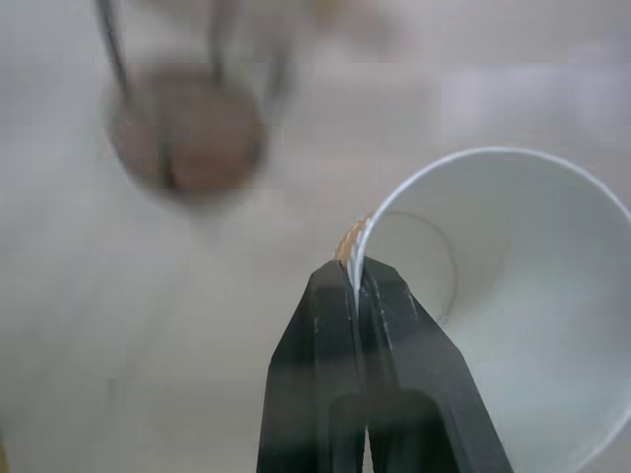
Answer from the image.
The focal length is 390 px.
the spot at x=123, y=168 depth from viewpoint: 25.1 centimetres
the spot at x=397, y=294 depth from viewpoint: 7.2 centimetres
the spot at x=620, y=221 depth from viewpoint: 8.7 centimetres
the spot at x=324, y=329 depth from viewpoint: 6.6 centimetres
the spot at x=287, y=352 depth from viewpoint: 6.7 centimetres
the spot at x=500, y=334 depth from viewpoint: 13.0 centimetres
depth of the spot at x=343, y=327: 6.8 centimetres
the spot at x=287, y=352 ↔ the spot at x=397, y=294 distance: 2.3 centimetres
